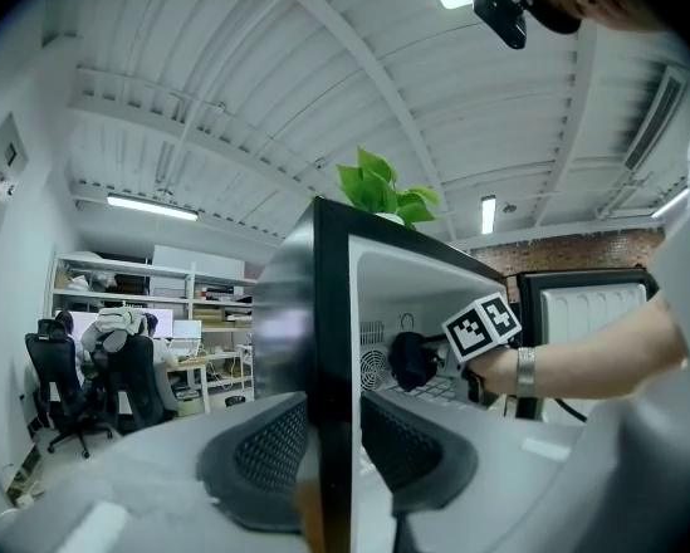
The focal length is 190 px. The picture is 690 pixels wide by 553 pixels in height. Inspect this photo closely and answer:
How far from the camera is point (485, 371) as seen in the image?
0.207 meters

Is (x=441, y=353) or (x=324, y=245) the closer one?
(x=324, y=245)

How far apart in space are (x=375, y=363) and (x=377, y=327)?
0.076 metres

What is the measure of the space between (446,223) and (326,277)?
364.8 cm

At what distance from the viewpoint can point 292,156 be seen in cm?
195.8

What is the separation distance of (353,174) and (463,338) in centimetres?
31.1

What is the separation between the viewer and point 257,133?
1.588 meters

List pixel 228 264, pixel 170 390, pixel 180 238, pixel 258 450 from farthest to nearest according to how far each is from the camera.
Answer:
1. pixel 228 264
2. pixel 180 238
3. pixel 170 390
4. pixel 258 450

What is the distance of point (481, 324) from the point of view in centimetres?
21.2

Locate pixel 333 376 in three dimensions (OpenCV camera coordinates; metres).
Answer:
(-0.006, 0.057, 0.099)

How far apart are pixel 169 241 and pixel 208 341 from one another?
79.14 inches

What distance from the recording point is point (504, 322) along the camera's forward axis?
208 mm

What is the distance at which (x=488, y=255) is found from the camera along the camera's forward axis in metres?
3.307

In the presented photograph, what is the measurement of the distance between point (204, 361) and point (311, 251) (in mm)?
2189

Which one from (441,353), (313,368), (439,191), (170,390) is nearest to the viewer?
(313,368)

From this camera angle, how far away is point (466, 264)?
208 millimetres

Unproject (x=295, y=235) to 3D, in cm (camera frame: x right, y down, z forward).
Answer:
(-3.7, -3.1, 14.0)

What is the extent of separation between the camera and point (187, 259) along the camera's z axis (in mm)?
3108

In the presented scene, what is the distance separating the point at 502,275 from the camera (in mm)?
310

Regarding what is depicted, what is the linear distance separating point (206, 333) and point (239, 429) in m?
3.585

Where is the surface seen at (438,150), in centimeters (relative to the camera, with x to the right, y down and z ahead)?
(104.7, -143.4, 185.9)

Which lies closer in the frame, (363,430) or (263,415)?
(263,415)

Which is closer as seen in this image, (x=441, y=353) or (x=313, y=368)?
(x=313, y=368)
